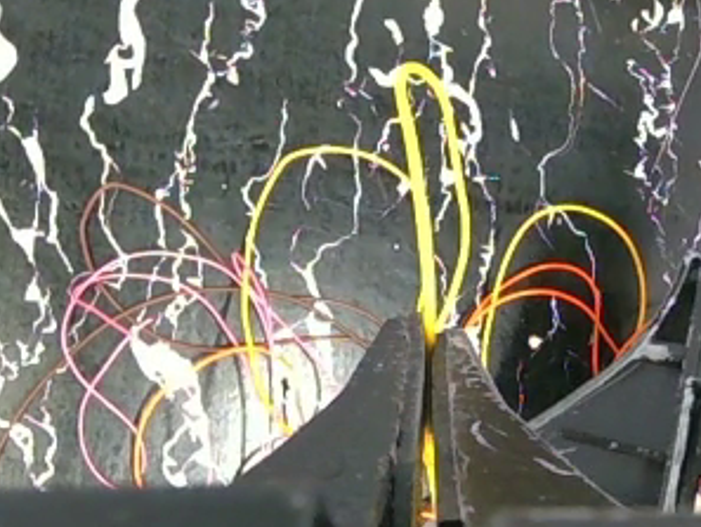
**Question:** depth of the spot at [121, 369]
Reply in plain English.
**Answer:** 36.1 centimeters.

**Question:** distance from camera to the spot at [392, 254]? Reply in plain English.
**Answer:** Approximately 39.1 centimeters.

**Question:** What's the distance to the spot at [197, 154] from the camera position? Reply in plain English.
**Answer:** It's about 37.2 centimeters away.

